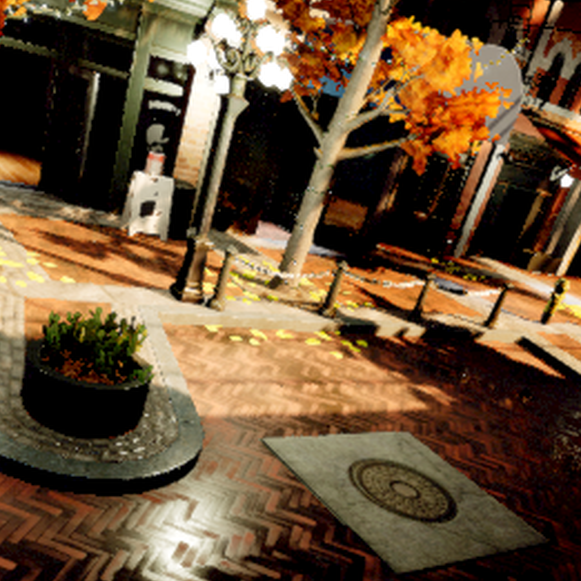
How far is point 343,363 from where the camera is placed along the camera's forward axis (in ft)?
32.0

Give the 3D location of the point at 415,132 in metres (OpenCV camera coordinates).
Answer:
(1.75, -2.14, 11.11)

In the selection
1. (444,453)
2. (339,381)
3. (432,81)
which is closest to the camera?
(444,453)

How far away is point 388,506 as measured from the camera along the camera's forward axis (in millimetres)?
6278

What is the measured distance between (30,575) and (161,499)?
1.39 metres

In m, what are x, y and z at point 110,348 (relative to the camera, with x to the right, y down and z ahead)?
(-1.43, 0.48, 5.54)

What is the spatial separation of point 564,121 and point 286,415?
54.7 feet

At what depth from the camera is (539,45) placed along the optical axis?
19516mm

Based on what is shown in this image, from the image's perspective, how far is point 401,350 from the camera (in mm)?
11133

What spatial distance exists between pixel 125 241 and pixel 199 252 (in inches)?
111

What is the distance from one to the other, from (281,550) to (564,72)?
1849cm

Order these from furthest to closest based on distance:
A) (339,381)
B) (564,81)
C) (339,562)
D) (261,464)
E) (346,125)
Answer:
(564,81) → (346,125) → (339,381) → (261,464) → (339,562)

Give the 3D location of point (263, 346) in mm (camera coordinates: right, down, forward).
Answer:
(-373, 788, 9476)

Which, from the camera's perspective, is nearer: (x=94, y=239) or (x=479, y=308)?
(x=94, y=239)

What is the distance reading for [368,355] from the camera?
1043cm

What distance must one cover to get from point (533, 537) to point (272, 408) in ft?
9.49

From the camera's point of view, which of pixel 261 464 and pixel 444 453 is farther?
pixel 444 453

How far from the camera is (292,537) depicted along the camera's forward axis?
536 centimetres

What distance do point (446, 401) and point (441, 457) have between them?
1.84 meters

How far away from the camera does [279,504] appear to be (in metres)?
5.79

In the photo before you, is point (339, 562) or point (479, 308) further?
point (479, 308)

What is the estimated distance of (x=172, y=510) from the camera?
5.23 meters

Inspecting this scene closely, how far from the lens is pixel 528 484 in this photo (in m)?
7.71
